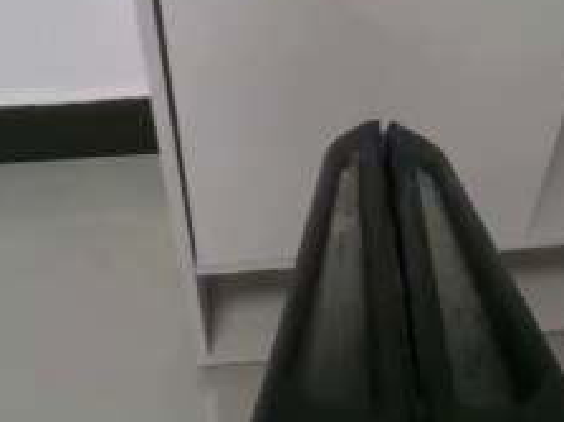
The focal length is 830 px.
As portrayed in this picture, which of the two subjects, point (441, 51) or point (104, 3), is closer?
point (441, 51)

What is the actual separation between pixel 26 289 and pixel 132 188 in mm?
131

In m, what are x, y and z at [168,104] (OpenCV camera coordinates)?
(-0.059, -0.056, 0.434)

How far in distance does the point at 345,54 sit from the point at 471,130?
0.338 feet

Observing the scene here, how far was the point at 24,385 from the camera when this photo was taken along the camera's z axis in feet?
2.152

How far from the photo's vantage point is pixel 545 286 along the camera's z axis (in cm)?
68.7

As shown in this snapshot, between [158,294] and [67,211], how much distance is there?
0.123 meters

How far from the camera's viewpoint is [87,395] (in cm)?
65.0

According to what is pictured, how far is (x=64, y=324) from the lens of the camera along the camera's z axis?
27.00 inches

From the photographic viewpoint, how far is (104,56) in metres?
0.717

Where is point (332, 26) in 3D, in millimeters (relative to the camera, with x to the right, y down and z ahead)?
(26, -94, 416)

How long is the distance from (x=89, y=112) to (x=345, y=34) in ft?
1.276

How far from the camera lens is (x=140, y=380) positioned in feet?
2.158

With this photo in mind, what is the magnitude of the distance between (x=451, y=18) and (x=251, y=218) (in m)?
0.178

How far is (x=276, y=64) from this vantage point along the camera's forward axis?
43.0cm

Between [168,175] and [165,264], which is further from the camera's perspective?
[165,264]

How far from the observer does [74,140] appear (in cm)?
77.1

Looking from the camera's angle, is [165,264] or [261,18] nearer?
[261,18]

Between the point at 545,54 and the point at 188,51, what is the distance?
0.196m

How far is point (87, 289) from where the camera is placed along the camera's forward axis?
2.309ft

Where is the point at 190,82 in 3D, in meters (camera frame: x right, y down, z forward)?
(-0.047, -0.068, 0.430)
